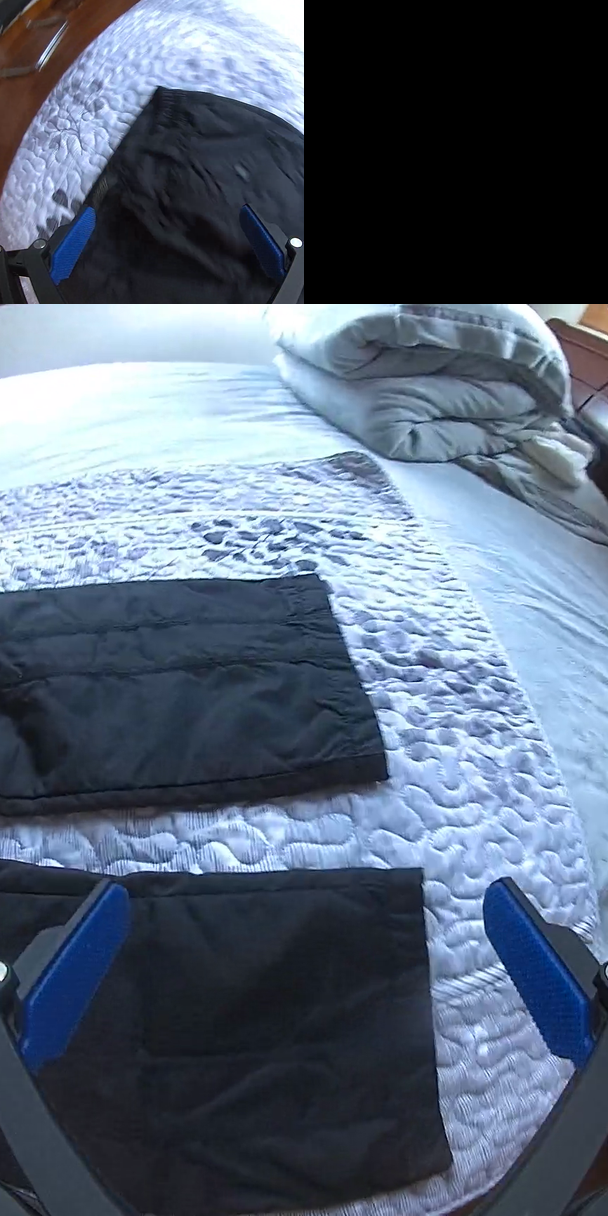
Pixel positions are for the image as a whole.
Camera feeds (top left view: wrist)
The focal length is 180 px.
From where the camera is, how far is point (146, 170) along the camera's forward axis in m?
0.20

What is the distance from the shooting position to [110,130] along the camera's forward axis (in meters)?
0.24

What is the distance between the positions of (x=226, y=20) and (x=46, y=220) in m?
0.50

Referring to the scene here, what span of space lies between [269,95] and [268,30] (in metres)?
0.22

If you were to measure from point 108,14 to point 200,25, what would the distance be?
114.4 centimetres

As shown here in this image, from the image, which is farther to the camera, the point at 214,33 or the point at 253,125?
the point at 214,33

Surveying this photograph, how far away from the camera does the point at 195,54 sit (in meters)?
0.28

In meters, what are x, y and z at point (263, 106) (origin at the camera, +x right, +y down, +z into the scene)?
(0.177, -0.075, 0.246)

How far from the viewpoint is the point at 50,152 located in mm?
238

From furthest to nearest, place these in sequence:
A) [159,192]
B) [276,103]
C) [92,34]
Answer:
[92,34] → [276,103] → [159,192]

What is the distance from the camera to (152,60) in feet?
0.89

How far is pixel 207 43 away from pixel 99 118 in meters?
0.23

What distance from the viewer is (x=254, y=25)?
0.981 ft

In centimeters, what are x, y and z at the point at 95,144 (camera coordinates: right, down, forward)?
(-7.6, -0.9, 23.7)

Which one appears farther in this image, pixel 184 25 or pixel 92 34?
pixel 92 34

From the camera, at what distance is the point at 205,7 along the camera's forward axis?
0.32m

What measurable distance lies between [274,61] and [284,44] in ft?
0.31

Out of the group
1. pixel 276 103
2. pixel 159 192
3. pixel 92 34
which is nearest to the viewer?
pixel 159 192

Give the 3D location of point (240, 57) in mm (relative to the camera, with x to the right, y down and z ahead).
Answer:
(159, -175, 273)

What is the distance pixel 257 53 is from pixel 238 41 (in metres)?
0.04

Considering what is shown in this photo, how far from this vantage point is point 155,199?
19.1cm

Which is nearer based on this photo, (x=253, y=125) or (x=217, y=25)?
(x=253, y=125)

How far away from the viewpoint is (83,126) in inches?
9.66
